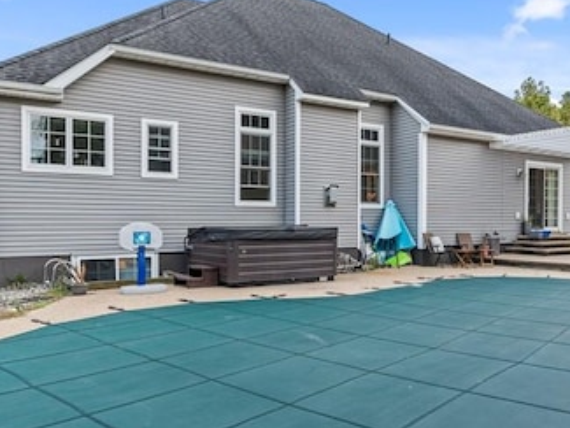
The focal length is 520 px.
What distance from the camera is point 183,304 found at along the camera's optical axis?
300 inches

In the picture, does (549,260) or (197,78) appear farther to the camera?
(549,260)

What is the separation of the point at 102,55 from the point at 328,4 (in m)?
10.3

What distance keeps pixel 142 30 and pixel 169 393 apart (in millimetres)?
8471

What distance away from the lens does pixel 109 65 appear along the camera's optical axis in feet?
31.6

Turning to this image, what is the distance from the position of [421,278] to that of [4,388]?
8295 millimetres

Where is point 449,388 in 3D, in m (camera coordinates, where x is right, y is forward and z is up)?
(1.26, 3.84, -1.33)

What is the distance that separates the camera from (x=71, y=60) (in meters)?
9.74

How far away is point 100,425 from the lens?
128 inches

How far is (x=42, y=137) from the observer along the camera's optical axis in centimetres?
913

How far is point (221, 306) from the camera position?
7468 millimetres

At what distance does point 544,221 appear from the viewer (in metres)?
15.5

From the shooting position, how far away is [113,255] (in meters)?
9.74

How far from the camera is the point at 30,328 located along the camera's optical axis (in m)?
6.09

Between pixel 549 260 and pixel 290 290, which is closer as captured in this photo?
pixel 290 290

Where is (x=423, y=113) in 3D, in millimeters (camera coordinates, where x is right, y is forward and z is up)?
(3556, 13132, 2571)

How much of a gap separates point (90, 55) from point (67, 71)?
645 mm

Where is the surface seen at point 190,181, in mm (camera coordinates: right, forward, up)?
(-1883, 10475, 642)

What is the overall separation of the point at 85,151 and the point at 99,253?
6.07 ft

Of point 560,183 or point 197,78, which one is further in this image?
point 560,183

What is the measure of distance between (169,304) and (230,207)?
367 cm

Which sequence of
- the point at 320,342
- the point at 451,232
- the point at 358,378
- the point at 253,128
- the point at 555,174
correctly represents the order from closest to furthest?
1. the point at 358,378
2. the point at 320,342
3. the point at 253,128
4. the point at 451,232
5. the point at 555,174

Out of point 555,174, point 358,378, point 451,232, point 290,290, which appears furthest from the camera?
point 555,174
